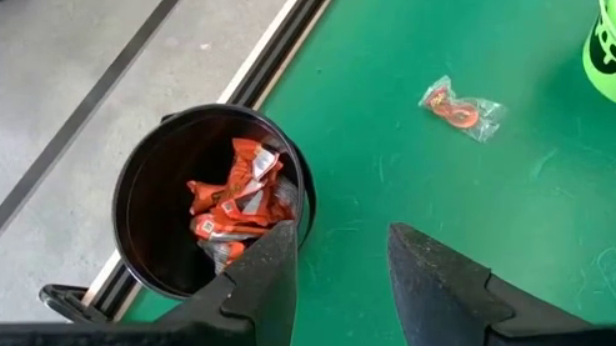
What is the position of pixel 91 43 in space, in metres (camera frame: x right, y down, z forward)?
(-0.890, -0.535, 1.645)

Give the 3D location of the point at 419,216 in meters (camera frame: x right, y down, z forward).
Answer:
(0.101, 0.040, 0.370)

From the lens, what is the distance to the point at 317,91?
0.43 metres

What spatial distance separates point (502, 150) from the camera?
1.223ft

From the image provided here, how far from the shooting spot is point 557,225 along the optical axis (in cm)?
34.4

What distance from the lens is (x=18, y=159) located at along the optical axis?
1539mm

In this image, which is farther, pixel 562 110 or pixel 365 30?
pixel 365 30

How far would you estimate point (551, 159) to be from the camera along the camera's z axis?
1.187 feet

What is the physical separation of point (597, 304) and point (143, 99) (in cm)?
150.2

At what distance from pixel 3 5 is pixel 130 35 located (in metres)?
0.75

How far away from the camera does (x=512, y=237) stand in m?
0.35

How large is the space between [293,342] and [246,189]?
0.468ft

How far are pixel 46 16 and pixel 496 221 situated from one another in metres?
2.05

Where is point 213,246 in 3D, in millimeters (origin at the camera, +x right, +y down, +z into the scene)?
(-81, 62, 343)

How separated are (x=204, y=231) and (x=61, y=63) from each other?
5.513ft

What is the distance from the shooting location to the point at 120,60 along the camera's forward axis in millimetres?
1584

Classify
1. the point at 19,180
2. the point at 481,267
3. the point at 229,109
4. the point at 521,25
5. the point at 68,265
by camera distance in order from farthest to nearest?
the point at 19,180, the point at 68,265, the point at 521,25, the point at 229,109, the point at 481,267

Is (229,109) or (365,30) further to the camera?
(365,30)

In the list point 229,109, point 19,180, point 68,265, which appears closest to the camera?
point 229,109

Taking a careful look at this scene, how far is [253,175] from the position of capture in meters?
0.35

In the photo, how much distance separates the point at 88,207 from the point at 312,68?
125.6 cm

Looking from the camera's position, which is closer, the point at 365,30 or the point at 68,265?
the point at 365,30

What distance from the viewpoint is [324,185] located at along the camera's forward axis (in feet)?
1.30
